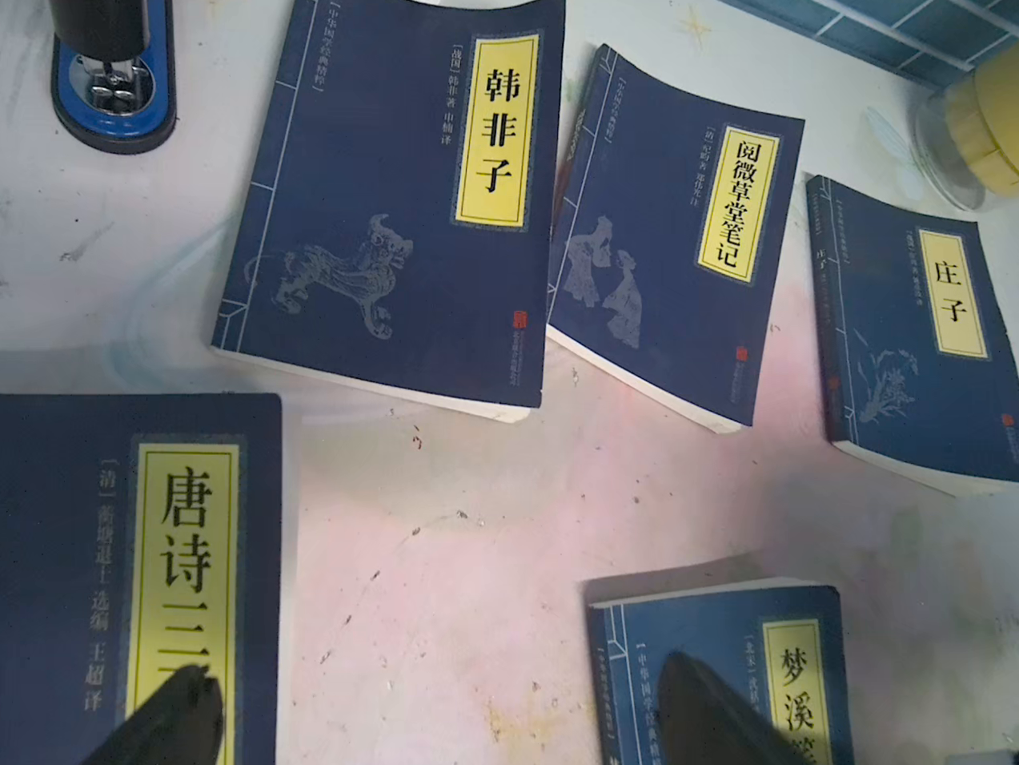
[request] The larger book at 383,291 is fixed in place; which horizontal direction should the cover at 671,215 be shifted to reach it?
[reply] left
[request] Is the larger book narrow enough for a parallel gripper with a 9 cm stroke? True or false?
[reply] false
